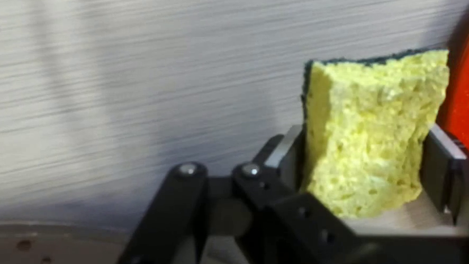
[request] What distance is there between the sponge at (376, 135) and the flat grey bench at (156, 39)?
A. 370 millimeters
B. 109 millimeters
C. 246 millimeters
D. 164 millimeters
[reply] B
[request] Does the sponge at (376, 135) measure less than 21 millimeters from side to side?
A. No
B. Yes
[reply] A
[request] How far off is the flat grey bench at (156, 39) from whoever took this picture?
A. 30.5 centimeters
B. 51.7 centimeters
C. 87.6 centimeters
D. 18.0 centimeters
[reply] D
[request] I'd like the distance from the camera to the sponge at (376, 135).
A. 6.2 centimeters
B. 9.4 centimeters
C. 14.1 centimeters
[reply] C
